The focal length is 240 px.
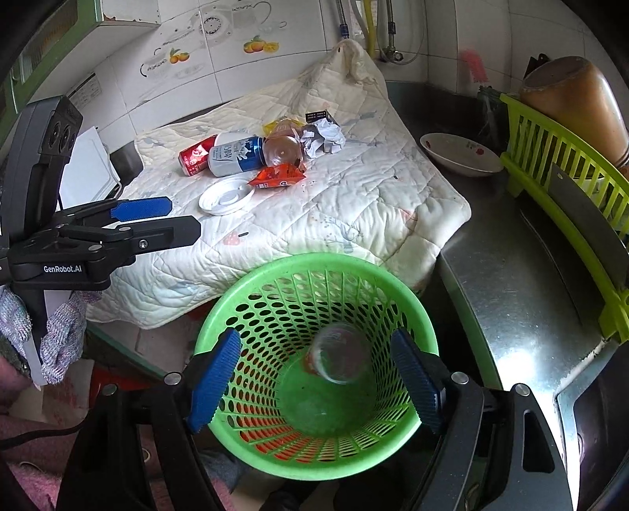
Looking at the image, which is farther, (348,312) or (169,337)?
(169,337)

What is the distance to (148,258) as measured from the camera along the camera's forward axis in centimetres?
31.3

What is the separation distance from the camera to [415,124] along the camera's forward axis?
0.560 meters

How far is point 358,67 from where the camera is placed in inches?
16.03

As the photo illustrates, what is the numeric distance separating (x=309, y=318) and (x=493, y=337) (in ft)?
0.932

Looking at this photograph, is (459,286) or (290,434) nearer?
(459,286)

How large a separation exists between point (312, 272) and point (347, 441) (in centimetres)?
24.3

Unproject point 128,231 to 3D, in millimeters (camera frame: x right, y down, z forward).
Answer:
(-95, -18, 96)

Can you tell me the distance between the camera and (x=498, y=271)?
0.232 m

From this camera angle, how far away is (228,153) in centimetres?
39.1

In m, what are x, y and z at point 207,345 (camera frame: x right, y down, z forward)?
(-0.128, 0.094, 0.262)

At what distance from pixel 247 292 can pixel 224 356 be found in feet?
0.718

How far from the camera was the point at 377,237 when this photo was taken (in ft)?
1.007

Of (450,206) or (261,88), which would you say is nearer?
(450,206)

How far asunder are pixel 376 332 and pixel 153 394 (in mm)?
330

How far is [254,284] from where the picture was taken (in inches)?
12.28

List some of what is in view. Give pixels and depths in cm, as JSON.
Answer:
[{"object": "green perforated plastic wastebasket", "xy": [315, 366], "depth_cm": 35.6}]

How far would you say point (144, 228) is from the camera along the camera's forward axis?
10.7 centimetres
